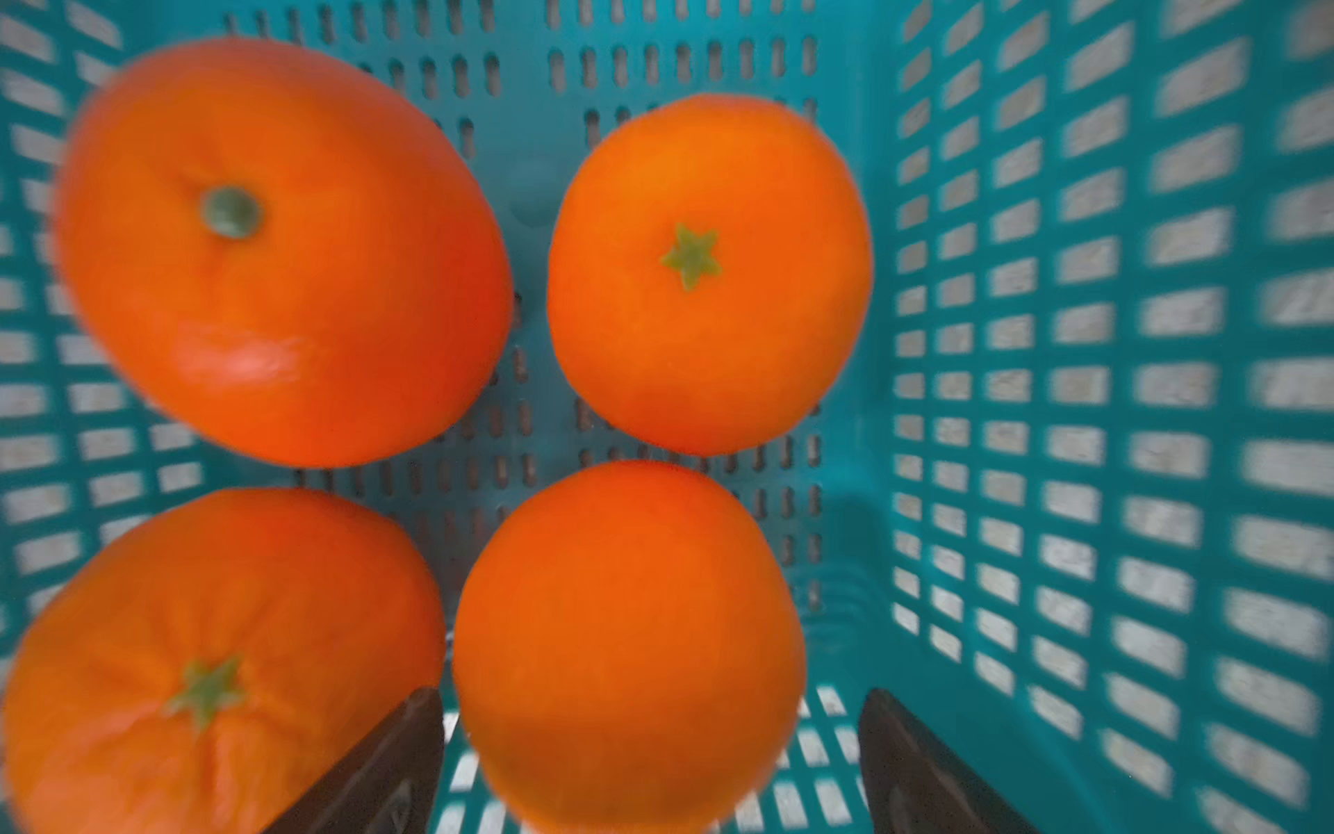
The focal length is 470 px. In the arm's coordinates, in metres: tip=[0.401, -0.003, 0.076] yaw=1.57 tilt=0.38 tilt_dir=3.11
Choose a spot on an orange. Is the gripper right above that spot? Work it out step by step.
Orange: pixel (711, 288)
Going straight down, the gripper lands at: (655, 698)
Offset right in the picture ≈ 0.010 m
Offset up in the picture ≈ 0.077 m
Picture right, in the arm's axes = (cos(yaw), sin(yaw)) = (cos(1.57), sin(1.57)) = (0.001, 1.000)
Picture up, in the arm's axes = (-sin(yaw), cos(yaw)) = (-1.000, 0.001)
Move = offset right × picture right + offset up × picture up = 0.010 × (0.001, 1.000) + 0.077 × (-1.000, 0.001) = (-0.077, 0.010) m
Target = tip + move = (0.401, -0.003) + (-0.077, 0.010) = (0.324, 0.007) m
Length of the move = √((-0.077)² + 0.010²) = 0.078 m
Lined up (within 0.02 m)? 0.078 ≥ 0.02, so no
